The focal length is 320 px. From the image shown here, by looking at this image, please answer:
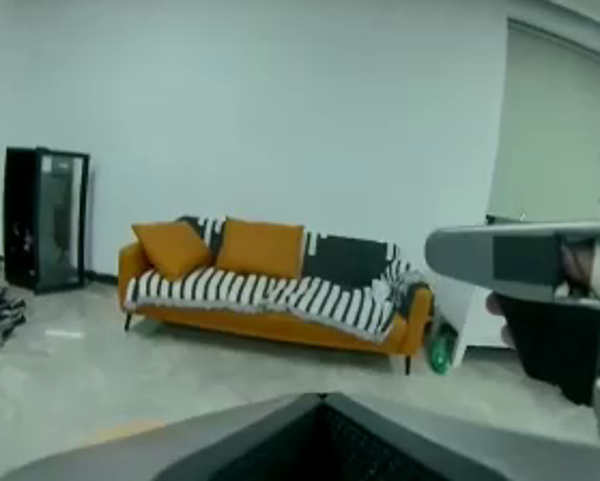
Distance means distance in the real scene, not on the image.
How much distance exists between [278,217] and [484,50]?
70.61 inches

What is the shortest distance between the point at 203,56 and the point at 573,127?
2.730 m

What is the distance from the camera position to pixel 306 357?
175.6 centimetres

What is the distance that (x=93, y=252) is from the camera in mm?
2248

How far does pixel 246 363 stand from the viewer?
5.326 ft

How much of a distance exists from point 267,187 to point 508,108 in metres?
1.776

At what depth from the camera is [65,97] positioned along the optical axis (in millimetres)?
2015

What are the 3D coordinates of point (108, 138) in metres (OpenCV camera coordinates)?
(-1.372, -0.718, 2.066)

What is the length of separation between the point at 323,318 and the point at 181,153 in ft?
4.661

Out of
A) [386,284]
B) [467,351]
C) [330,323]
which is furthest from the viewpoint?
[467,351]

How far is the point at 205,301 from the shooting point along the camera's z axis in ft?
5.163

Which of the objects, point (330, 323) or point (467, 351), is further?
point (467, 351)

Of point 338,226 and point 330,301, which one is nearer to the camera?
point 330,301

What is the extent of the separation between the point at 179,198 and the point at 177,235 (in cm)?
41.3

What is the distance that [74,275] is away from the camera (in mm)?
2169

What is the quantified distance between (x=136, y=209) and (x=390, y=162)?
1.767 metres

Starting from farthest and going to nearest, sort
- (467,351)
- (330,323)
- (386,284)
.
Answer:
(467,351), (386,284), (330,323)

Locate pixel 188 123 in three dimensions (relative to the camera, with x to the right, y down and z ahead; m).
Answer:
(-0.748, -0.776, 2.018)

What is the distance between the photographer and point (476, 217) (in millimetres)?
1998

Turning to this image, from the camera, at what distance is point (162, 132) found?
203.9 cm

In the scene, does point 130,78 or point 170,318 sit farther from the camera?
point 130,78

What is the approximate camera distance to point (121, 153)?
2.085m

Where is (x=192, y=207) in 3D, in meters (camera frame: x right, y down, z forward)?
(-0.729, -0.223, 2.129)
